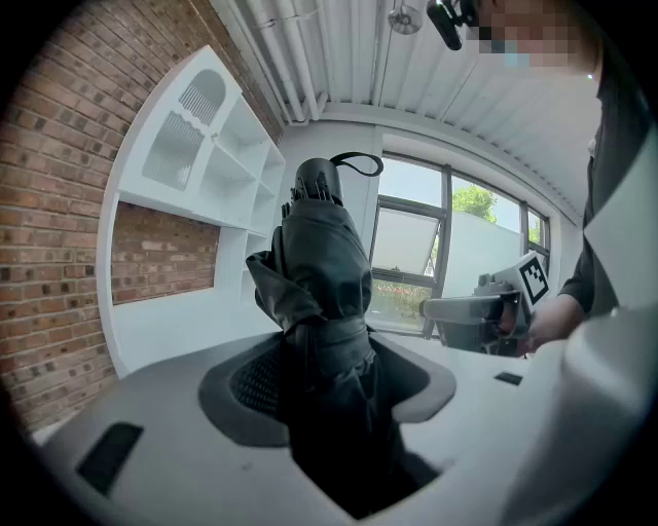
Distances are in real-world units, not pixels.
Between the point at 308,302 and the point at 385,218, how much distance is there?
1.90 meters

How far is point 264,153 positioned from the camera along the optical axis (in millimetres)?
864

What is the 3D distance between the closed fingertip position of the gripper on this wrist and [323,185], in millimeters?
112

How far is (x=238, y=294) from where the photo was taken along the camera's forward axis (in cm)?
87.7

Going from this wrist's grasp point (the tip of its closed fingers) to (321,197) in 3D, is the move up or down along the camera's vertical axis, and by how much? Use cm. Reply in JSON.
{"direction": "up", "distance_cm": 10.0}

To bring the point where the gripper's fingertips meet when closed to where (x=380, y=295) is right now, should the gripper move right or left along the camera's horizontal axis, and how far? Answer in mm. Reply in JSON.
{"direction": "right", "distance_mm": 598}

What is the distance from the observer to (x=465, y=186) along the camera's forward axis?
1.64m

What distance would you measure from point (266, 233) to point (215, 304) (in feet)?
2.04

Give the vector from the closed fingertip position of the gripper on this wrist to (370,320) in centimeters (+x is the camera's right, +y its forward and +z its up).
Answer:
(48.1, 166.7, -67.2)

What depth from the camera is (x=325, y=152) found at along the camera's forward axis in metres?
1.49

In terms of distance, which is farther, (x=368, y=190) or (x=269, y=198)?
(x=368, y=190)

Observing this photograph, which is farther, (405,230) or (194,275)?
(405,230)

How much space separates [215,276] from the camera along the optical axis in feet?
2.95

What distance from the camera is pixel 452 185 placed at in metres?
1.65

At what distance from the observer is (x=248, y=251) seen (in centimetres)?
116.2

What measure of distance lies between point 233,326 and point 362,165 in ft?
5.76

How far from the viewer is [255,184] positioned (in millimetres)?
858

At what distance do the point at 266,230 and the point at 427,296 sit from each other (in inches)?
75.68

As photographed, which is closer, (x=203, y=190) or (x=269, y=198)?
(x=203, y=190)

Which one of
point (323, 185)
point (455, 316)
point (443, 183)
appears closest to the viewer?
point (323, 185)

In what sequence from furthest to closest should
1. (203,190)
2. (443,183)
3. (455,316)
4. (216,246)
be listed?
1. (443,183)
2. (216,246)
3. (203,190)
4. (455,316)

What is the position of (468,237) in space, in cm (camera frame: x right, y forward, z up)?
(180.5, 162.6, 29.5)

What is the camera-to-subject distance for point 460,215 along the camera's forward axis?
1.64 m

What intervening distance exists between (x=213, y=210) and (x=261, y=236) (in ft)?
1.36

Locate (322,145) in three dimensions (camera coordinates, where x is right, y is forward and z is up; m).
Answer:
(-0.089, 1.498, 1.287)

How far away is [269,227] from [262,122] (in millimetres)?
1071

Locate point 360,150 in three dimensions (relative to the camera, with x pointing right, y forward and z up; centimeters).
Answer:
(32.9, 147.6, 120.7)
